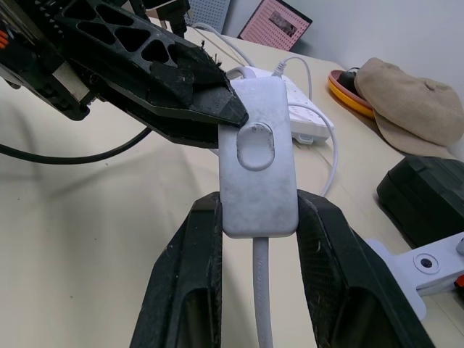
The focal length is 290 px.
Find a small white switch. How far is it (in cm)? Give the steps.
Position in the image: (255, 138)
Edges: (254, 122), (257, 170)
Size in pixels = √((257 − 254)² + (170 − 122)²) = 48 px
Real size ≈ 1.6 cm
Depth = focal length × real size / size in pixels = 290 × 1.6 / 48 = 9.7 cm
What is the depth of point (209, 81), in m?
0.10
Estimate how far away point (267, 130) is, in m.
0.09
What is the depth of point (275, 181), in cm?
9.1
